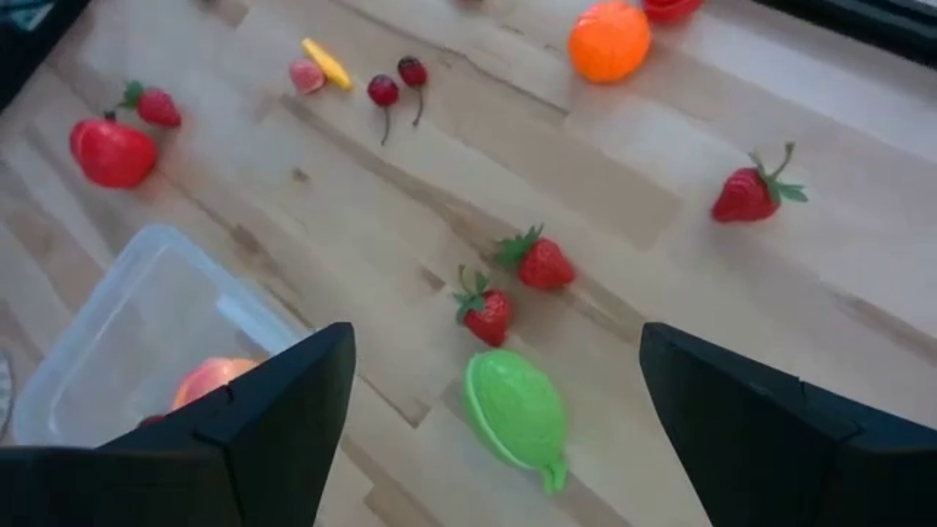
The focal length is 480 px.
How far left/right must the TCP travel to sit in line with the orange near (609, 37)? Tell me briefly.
Close to 7.9 centimetres to the right.
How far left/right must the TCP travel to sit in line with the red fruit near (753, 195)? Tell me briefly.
Close to 14.8 centimetres to the right.
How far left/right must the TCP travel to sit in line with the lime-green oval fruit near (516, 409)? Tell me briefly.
Close to 1.6 centimetres to the right.
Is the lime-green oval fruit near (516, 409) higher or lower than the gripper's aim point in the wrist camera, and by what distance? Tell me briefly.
About 10.8 centimetres down.
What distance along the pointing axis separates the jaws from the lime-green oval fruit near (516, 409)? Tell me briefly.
Something like 11.5 centimetres.
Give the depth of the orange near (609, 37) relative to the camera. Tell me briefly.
Estimated at 29.8 centimetres.
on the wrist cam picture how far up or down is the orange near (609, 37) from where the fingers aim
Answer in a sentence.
The orange near (609, 37) is 8.3 centimetres up.
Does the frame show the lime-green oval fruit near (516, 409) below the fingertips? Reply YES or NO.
YES.
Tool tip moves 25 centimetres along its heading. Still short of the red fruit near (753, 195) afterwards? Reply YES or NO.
NO
